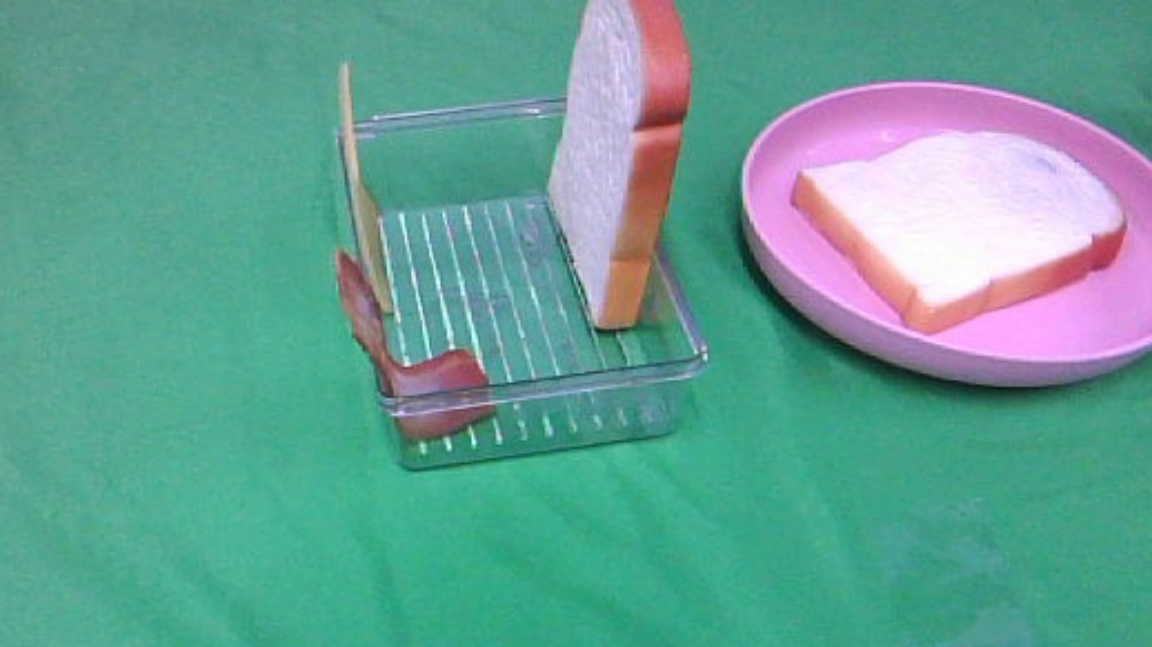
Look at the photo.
Prompt: With fingers that open to 31 centimetres, is the bread slice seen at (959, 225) narrow enough for the gripper to close around it?
Response: Yes

Prompt: In the image, going from the bread slice to the pink plate seen at (1093, 325), is the direction up or down?
Response: down

